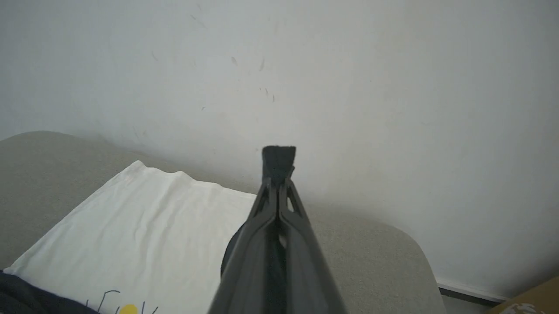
Input: Is point <498, 140> more distant from the camera than 20 cm? (yes/no)
Output: yes
Input: Which has the larger distance to the camera, point <232, 21> or point <508, 237>?
Output: point <508, 237>
Input: For this image, determine the depth of point <357, 72>.
Output: 40.3 cm
Input: From this vantage point, how far off is point <216, 144>?
Output: 60.1 cm
